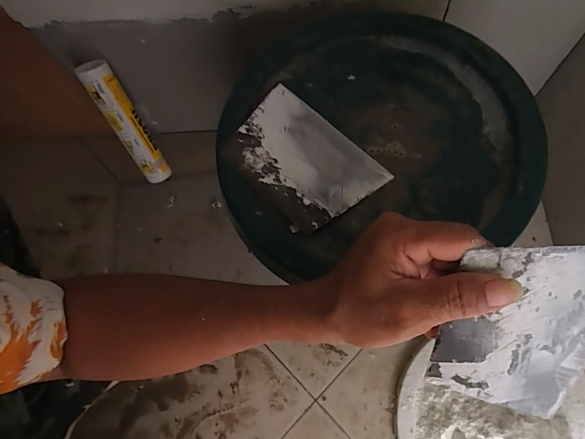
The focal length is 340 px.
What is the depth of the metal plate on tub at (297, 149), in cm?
31.6
